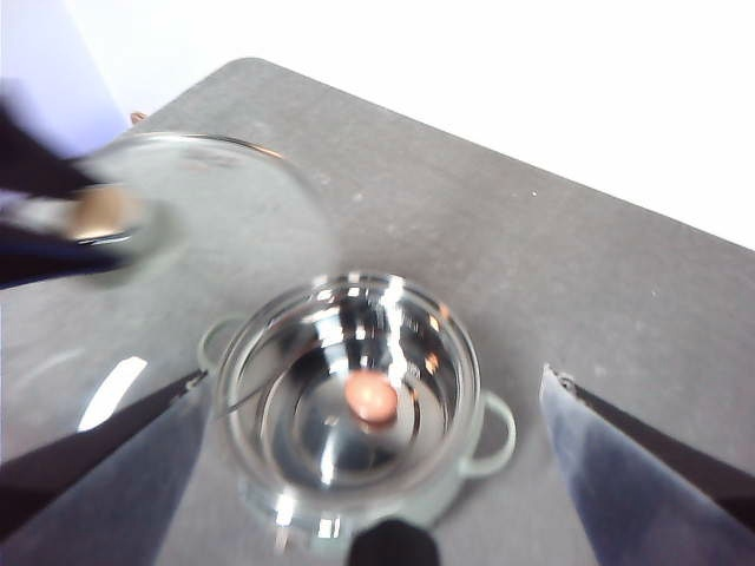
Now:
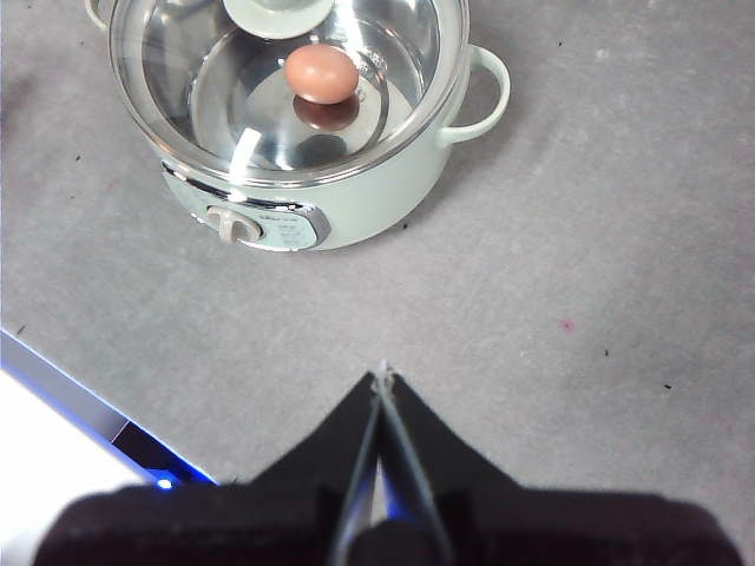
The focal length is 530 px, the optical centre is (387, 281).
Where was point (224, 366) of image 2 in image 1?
out of view
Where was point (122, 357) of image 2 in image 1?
out of view
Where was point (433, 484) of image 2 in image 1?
on the gripper
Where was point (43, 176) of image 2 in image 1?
hidden
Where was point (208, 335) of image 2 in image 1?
out of view
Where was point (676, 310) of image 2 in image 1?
out of view
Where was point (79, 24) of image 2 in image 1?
[180, 338]
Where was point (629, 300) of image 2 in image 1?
out of view
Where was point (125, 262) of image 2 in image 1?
[190, 555]
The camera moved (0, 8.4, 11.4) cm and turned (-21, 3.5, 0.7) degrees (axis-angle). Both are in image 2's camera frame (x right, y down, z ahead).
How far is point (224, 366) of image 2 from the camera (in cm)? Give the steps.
In image 1: out of view, so can't triangulate
Estimated depth: about 43.0 cm
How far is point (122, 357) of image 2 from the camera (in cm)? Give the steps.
In image 1: out of view, so can't triangulate
Estimated depth: about 43.0 cm
